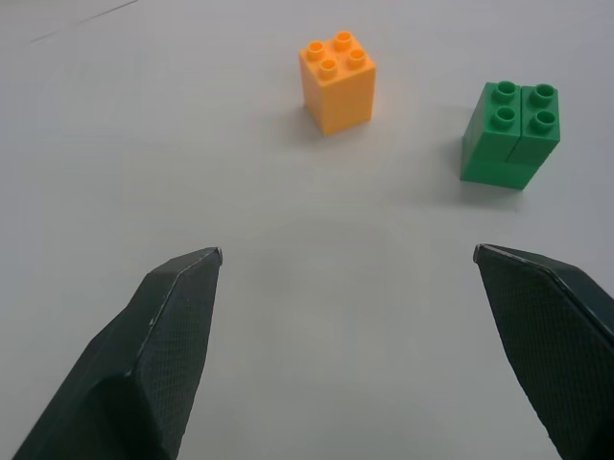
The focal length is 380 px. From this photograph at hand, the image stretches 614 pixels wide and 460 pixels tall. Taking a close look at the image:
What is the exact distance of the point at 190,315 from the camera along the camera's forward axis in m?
0.077

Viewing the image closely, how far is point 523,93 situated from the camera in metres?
0.162

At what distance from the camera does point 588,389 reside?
0.062 m

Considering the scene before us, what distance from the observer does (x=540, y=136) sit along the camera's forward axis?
15.3 cm

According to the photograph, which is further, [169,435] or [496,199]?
[496,199]

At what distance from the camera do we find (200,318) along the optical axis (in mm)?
84

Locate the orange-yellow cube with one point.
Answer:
(337,81)

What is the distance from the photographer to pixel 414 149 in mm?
193

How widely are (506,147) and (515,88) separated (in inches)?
1.01

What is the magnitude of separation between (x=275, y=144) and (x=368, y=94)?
0.179 feet

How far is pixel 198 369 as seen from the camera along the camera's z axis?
0.081 metres

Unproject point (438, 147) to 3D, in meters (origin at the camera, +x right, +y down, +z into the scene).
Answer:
(0.067, -0.043, 0.192)

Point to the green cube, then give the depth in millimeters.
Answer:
[510, 134], 155 millimeters

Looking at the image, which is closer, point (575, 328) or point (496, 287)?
point (575, 328)

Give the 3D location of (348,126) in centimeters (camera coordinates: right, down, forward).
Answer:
(2.2, -5.7, 20.4)

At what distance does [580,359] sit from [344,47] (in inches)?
6.52

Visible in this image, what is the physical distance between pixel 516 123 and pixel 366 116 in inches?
2.92

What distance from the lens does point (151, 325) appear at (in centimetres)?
6.1
